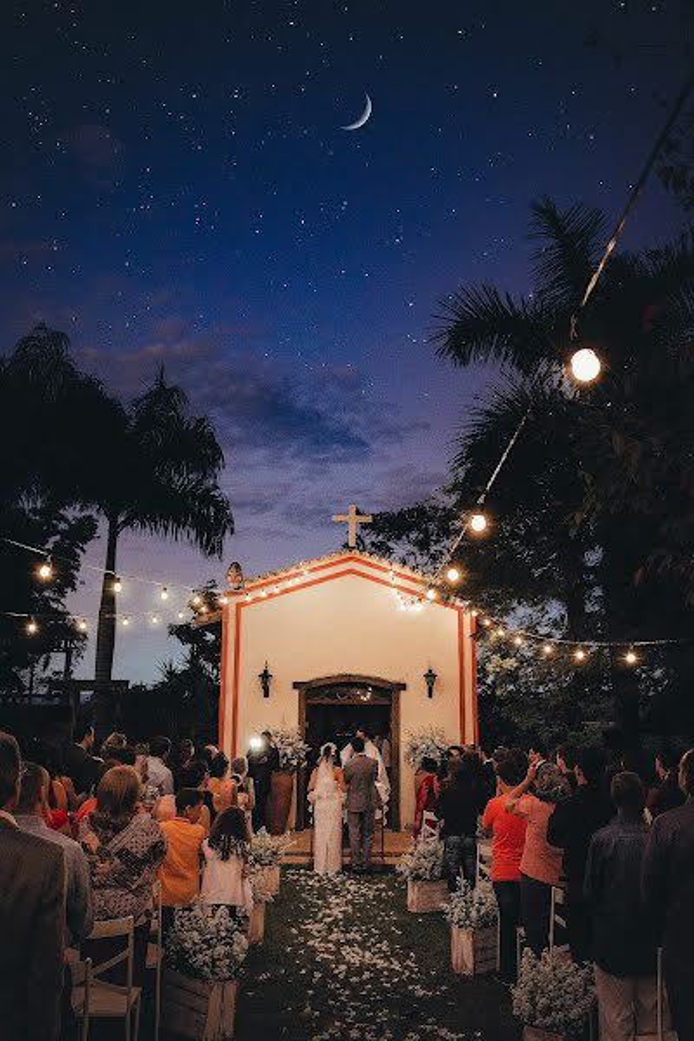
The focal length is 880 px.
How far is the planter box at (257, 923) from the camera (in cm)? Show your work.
Opposite edges: (258, 903), (255, 944)
Real span ≈ 40.2 cm
Span in pixels = sqrt((258 - 255)^2 + (944 - 903)^2) = 41 px
Depth = focal length * real span / span in pixels = 880 * 40.2 / 41 = 862.8 cm
